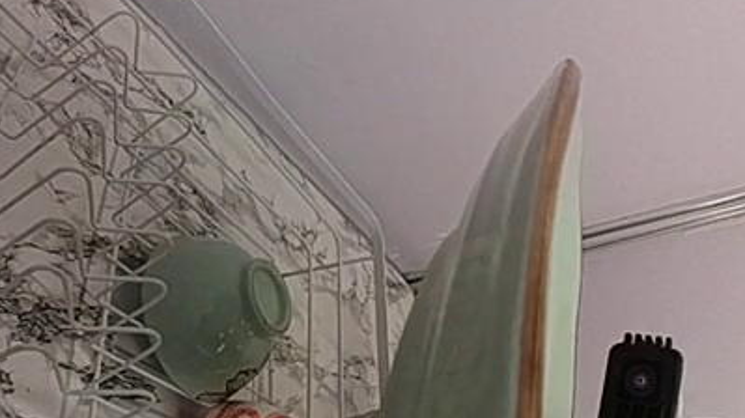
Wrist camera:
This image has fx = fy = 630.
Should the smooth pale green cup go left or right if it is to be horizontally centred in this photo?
Right
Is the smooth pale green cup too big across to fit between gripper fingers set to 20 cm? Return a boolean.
False
